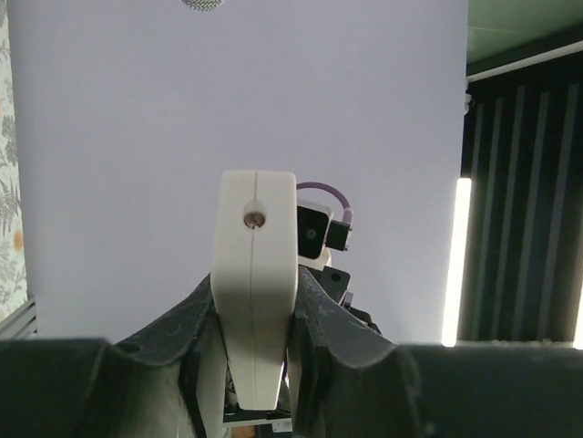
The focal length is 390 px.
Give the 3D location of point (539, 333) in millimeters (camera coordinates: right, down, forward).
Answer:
(1237, 573, 2013)

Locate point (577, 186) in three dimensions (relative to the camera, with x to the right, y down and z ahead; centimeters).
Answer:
(128.8, -14.5, 183.2)

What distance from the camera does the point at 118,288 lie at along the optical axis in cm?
79.5

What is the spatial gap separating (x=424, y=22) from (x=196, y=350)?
961 millimetres

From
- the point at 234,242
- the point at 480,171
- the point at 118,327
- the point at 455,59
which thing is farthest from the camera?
the point at 480,171

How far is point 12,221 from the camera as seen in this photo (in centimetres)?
67.0

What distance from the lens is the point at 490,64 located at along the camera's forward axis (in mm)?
2084

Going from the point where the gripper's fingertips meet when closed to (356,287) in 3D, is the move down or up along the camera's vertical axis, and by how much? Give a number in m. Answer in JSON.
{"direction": "down", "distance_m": 0.140}

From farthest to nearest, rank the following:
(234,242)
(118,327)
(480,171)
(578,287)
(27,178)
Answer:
(480,171) > (578,287) > (118,327) > (27,178) > (234,242)

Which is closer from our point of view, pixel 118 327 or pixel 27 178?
pixel 27 178

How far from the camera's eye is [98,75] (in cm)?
73.8

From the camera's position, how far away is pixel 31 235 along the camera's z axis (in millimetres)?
741

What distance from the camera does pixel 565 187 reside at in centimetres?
186.3

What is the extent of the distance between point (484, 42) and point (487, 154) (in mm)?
662

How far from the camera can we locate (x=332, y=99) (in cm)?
84.4

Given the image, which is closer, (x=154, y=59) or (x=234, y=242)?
(x=234, y=242)

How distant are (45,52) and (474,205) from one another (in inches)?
92.05

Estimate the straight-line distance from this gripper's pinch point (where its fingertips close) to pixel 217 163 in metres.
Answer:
0.69

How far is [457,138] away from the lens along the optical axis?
91.6 cm

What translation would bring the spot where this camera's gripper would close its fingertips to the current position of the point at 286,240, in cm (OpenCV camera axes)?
(1.0, -1.5, -5.6)

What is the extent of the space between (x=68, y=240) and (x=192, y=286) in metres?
0.27

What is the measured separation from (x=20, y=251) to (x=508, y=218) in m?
2.21

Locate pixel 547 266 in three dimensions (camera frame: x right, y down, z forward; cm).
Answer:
(124.5, 23.4, 196.9)

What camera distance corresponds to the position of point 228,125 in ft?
2.65

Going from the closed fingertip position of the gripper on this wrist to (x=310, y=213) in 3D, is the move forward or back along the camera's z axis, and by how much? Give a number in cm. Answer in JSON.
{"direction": "forward", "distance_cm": 17.1}

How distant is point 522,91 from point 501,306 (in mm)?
1139

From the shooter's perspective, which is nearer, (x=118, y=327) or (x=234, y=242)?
(x=234, y=242)
